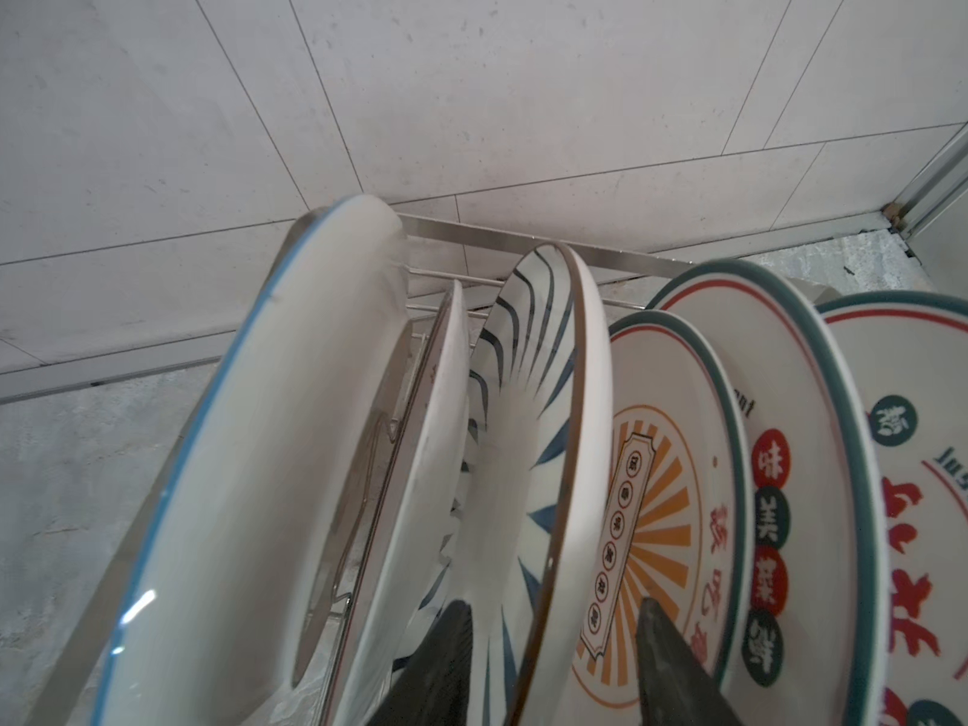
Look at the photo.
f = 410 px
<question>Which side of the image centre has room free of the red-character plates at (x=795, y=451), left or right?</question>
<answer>Left.</answer>
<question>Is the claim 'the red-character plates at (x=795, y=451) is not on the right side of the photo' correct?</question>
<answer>No.</answer>
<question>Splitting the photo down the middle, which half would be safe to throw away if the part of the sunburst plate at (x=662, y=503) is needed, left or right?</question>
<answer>Left.</answer>
